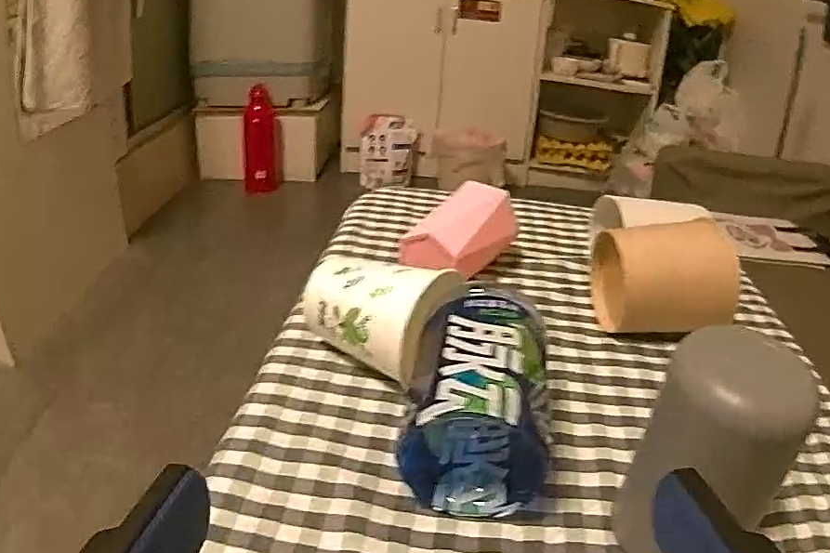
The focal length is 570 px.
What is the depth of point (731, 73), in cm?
193.4
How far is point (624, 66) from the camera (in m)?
2.028
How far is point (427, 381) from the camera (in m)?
0.250
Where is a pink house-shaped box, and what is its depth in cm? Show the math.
Position in the image: (474, 224)
Edge pixels: (437, 208), (486, 265)
Size in pixels = sqrt((486 - 437)**2 + (265 - 208)**2) = 75 px
Real size ~ 5.6 cm
Distance from the camera = focal length * real size / size in pixels = 570 * 5.6 / 75 = 42.6 cm
